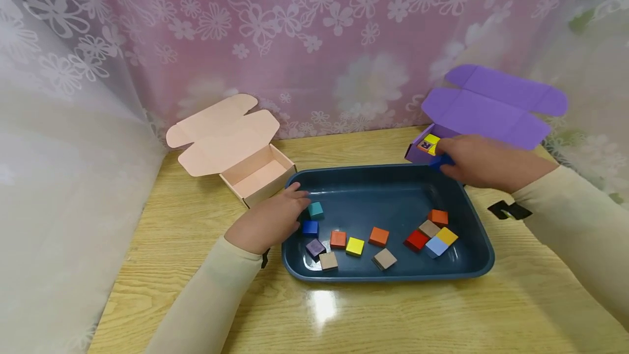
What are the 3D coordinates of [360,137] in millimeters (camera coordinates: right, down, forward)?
(147, -124, 662)

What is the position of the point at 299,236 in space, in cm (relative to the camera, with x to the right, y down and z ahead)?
(-1.8, 13.5, 48.4)

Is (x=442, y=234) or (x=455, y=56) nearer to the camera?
(x=442, y=234)

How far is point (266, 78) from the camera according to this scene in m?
0.536

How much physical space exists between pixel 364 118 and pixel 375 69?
5.53 inches

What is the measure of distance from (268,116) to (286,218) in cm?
32.8

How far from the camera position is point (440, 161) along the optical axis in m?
0.427

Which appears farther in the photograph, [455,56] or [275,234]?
[455,56]

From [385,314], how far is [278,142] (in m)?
0.502

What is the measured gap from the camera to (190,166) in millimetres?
516

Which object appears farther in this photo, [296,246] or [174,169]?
[174,169]

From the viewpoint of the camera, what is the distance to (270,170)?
60.2 centimetres

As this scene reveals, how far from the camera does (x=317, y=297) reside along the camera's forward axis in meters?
0.423

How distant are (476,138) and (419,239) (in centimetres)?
21.6

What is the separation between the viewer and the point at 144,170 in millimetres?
574

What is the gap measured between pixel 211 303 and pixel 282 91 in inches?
18.99

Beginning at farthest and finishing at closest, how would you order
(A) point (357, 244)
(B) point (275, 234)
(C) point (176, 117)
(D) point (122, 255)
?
(C) point (176, 117), (D) point (122, 255), (A) point (357, 244), (B) point (275, 234)

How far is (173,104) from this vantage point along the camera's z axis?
0.548 meters

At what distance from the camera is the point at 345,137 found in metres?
0.667

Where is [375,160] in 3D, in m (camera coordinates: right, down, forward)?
(0.173, -0.047, 0.604)

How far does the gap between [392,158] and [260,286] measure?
444 mm

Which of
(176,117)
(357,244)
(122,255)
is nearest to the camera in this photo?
(357,244)

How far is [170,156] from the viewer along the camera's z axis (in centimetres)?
66.2
